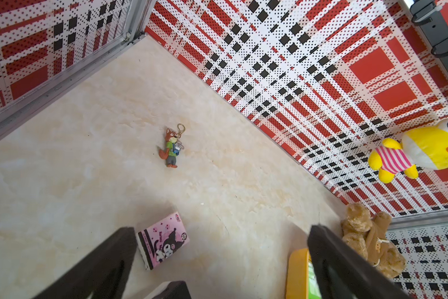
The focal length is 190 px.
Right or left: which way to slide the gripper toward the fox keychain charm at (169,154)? left
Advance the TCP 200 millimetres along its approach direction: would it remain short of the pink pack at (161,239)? nope
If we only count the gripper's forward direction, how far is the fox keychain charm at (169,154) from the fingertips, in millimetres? approx. 265 millimetres
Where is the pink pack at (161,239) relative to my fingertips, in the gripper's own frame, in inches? 3.8 inches left, then 7.8 inches down, then 5.3 inches forward
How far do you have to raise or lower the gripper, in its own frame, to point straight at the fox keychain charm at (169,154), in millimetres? 135 millimetres down
